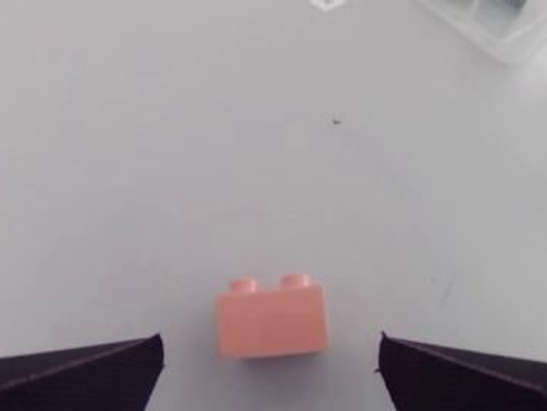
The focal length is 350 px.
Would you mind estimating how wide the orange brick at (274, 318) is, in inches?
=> around 0.8 inches
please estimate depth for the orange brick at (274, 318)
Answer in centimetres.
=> around 9.9 centimetres
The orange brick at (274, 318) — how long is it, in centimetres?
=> around 3.1 centimetres
